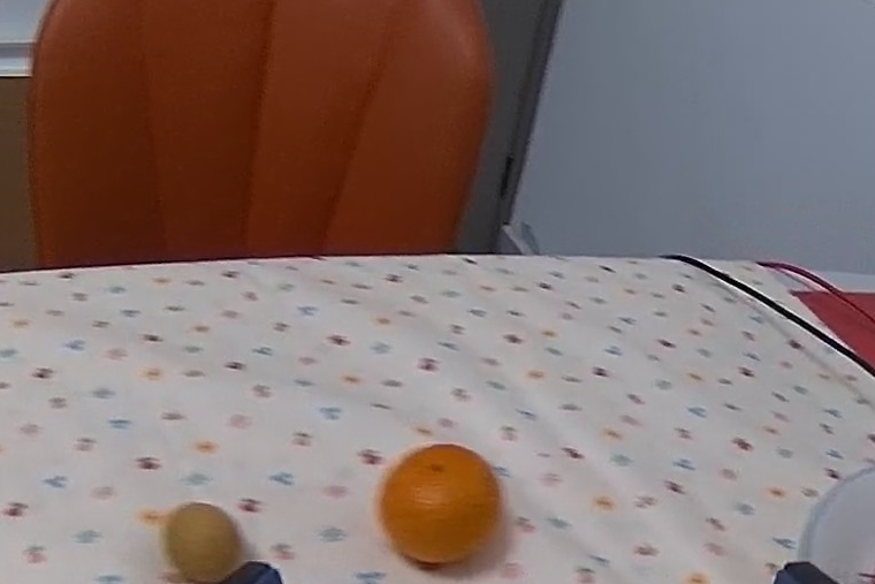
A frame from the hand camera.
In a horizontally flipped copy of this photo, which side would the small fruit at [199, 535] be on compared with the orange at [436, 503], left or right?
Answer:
right
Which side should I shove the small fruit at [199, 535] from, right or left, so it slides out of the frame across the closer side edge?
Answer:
right
